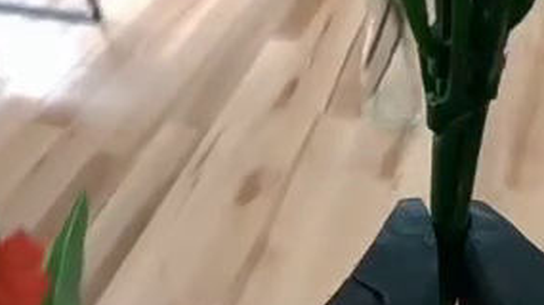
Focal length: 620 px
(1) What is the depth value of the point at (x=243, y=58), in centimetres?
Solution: Approximately 65cm.
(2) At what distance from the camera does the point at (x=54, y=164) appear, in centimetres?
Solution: 58cm, roughly.
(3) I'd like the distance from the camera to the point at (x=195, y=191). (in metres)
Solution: It's roughly 0.53m from the lens.
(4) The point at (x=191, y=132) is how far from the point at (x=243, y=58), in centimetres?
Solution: I'd say 11cm.
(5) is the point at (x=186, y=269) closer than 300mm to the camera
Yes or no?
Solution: No.
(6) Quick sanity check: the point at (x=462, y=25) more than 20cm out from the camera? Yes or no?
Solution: No.
